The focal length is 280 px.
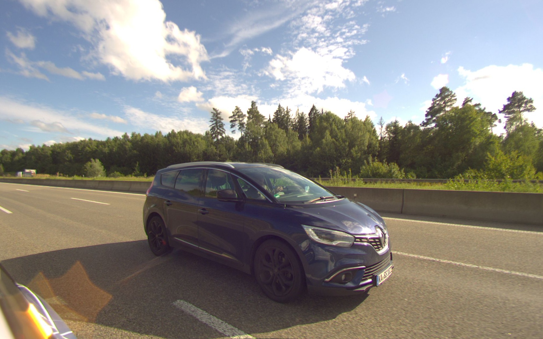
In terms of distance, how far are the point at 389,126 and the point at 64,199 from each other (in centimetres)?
6380

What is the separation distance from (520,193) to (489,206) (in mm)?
769

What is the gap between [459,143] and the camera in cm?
4898

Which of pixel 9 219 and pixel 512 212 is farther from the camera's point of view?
pixel 9 219

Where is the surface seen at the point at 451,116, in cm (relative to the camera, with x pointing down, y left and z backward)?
(-911, -3348, -5117)

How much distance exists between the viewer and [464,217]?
27.2 ft

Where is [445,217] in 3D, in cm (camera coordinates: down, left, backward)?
(141, -528, -835)

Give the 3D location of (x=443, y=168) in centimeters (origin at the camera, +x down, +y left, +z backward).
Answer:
(-2, -2930, -4699)

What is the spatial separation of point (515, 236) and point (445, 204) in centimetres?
271

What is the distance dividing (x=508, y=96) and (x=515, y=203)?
71537mm

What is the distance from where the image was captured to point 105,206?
1269 cm

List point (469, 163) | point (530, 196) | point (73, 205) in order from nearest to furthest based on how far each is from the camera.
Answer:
point (530, 196)
point (73, 205)
point (469, 163)

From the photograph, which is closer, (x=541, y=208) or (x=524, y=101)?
(x=541, y=208)

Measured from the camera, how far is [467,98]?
6813cm

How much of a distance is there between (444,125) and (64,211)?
57.7m

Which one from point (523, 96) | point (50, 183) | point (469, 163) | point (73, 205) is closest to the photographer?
point (73, 205)

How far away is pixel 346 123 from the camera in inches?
2555

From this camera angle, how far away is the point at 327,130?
2554 inches

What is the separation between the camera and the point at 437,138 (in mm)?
51499

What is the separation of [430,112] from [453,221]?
2334 inches

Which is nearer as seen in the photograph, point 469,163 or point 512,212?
point 512,212

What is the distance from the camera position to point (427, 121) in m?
58.5

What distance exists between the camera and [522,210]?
7577mm
